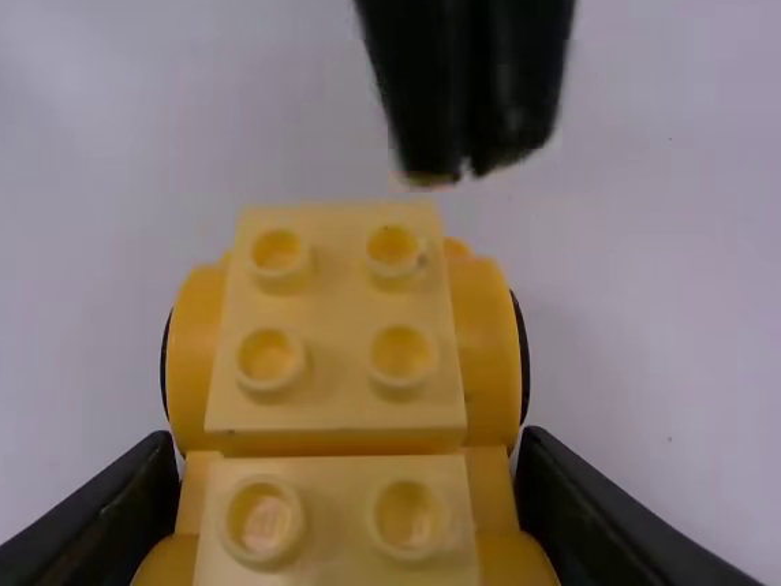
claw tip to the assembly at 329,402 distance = 34 mm.
